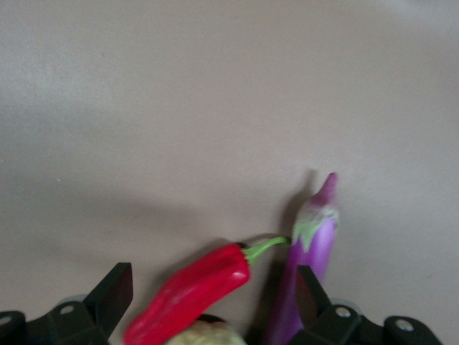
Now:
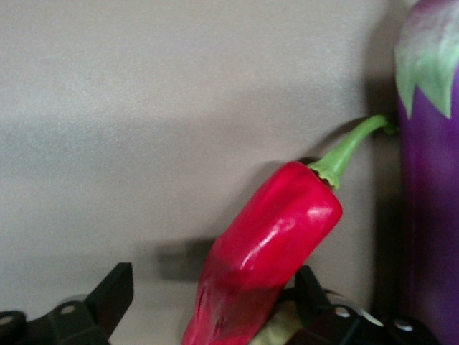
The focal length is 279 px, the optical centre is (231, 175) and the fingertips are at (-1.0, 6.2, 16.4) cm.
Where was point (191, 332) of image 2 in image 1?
[141, 319]
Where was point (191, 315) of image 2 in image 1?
[144, 309]
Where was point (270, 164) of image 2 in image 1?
[221, 239]
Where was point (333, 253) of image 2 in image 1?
[235, 298]
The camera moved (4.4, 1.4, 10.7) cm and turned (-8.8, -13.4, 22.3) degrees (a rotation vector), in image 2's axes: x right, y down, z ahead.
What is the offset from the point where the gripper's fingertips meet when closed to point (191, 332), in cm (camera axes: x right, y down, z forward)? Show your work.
Match in image 1: (141, 319)
Lens distortion: small
With the camera's turn undone = (141, 319) rotated by (8.8, 13.4, -22.3) degrees = (258, 275)
Shift in x = 258 − 191 = 67 px
Pixels from centre = 258 − 231 = 27 px
Depth = (focal length × move right − pixels from centre × move ahead) ÷ shift = (279 × 4.4 − 27 × 10.7) ÷ 67 = (1227.6 − 288.9) ÷ 67 = 938.7 ÷ 67 = 14.0 cm
Right of the camera = (x − centre x) × depth ÷ focal length = (191 − 231) × 14.0 ÷ 279 = -2.0 cm
Down from the camera = (y − centre y) × depth ÷ focal length = (332 − 175) × 14.0 ÷ 279 = 7.9 cm
From the fingertips = (right, down, depth) − fingertips = (-2.0, 7.9, 14.0) − (-1.0, 6.2, 16.4) = (-1.0, 1.7, -2.4) cm
Between the fingers? maybe
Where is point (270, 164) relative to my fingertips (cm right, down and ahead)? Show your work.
Match in image 1: (221, 239)
Lens distortion: small
With the camera's turn undone = (221, 239) rotated by (8.8, 13.4, -22.3) degrees = (302, 183)
Shift in x = 302 − 270 = 32 px
Pixels from centre = 302 − 231 = 71 px
Depth = (focal length × move right − pixels from centre × move ahead) ÷ shift = (279 × 4.4 − 71 × 10.7) ÷ 32 = (1227.6 − 759.7) ÷ 32 = 467.9 ÷ 32 = 14.6 cm
Right of the camera = (x − centre x) × depth ÷ focal length = (270 − 231) × 14.6 ÷ 279 = 2.0 cm
Down from the camera = (y − centre y) × depth ÷ focal length = (164 − 175) × 14.6 ÷ 279 = -0.6 cm
From the fingertips = (right, down, depth) − fingertips = (2.0, -0.6, 14.6) − (-1.0, 6.2, 16.4) = (3.0, -6.8, -1.8) cm
Between the fingers? no
